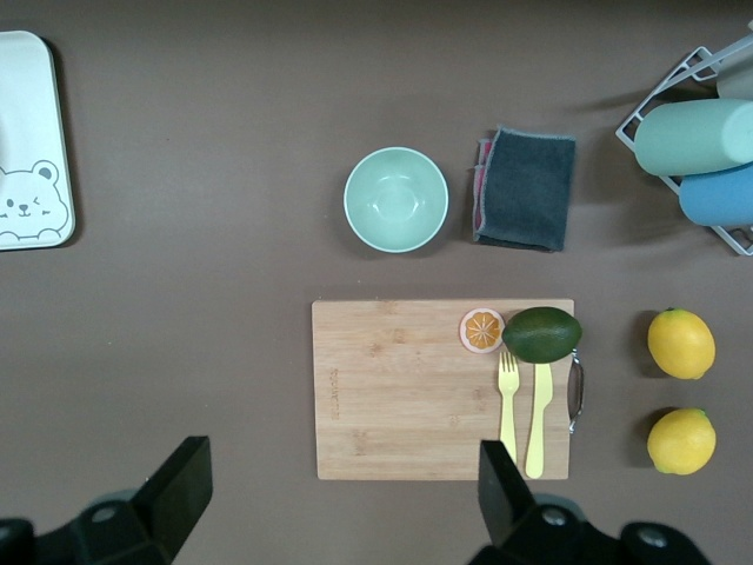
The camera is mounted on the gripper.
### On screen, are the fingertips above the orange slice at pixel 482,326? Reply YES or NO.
NO.

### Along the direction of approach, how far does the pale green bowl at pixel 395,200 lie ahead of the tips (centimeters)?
41.7cm more.

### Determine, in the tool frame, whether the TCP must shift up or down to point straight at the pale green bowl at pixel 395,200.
It's up in the gripper's frame.

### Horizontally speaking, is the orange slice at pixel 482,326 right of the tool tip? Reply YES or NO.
YES

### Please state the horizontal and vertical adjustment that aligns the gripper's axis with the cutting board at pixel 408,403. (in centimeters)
The gripper should go 5.3cm right and 14.2cm down.

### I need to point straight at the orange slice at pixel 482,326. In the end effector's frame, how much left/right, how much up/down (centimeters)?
It's 14.4cm right and 4.0cm down in the gripper's frame.

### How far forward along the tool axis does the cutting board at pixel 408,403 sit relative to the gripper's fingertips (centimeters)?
It's 41.0cm.

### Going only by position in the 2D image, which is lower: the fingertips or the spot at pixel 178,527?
The spot at pixel 178,527 is lower in the 2D image.

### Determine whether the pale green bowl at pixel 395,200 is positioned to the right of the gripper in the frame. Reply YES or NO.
YES

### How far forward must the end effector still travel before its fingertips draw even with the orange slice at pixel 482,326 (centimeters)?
I'd say 40.3cm.

